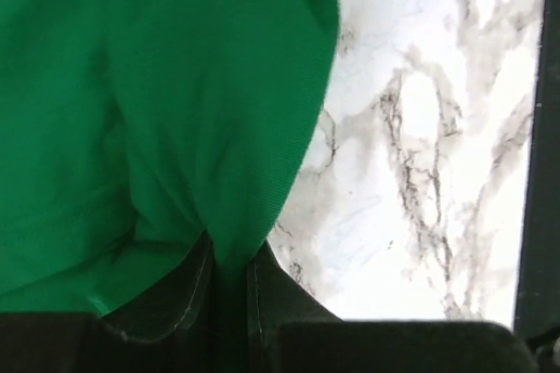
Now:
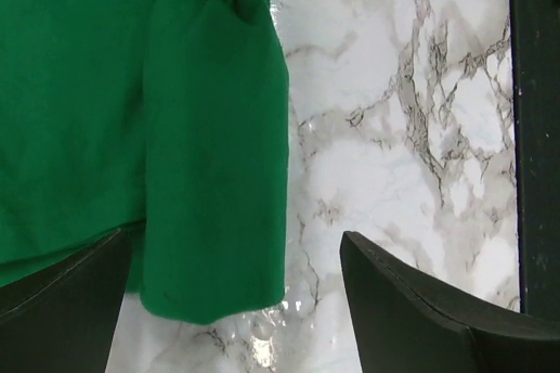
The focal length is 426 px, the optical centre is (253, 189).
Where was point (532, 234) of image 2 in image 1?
[553, 41]
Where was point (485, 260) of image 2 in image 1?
[505, 78]
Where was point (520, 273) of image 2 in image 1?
[535, 88]
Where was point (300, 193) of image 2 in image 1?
hidden
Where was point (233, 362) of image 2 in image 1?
hidden
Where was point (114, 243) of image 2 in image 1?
on the gripper
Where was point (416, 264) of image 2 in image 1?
[437, 91]
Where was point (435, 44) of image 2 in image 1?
out of view
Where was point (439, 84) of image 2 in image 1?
out of view
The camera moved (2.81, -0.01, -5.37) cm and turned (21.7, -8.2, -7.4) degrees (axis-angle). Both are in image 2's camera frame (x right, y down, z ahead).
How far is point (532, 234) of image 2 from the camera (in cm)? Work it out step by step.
Match in image 1: (553, 41)
Lens distortion: small
Without the rotation = (553, 41) rotated by (-21.7, 8.2, 7.4) degrees = (647, 247)
Parallax in x = 647 − 532 = 115 px
Pixels from centre = 647 − 253 = 394 px
Depth = (focal length × move right − pixels from centre × move ahead) ÷ parallax = (426 × 2.81 − 394 × (-5.37)) ÷ 115 = (1197.06 − (-2115.78)) ÷ 115 = 3312.84 ÷ 115 = 28.8 cm
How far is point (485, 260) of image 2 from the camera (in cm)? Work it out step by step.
Match in image 1: (505, 78)
Lens distortion: small
Without the rotation = (505, 78) rotated by (-21.7, 8.2, 7.4) degrees = (595, 280)
Parallax in x = 595 − 485 = 110 px
Pixels from centre = 595 − 253 = 342 px
Depth = (focal length × move right − pixels from centre × move ahead) ÷ parallax = (426 × 2.81 − 342 × (-5.37)) ÷ 110 = (1197.06 − (-1836.54)) ÷ 110 = 3033.6 ÷ 110 = 27.6 cm
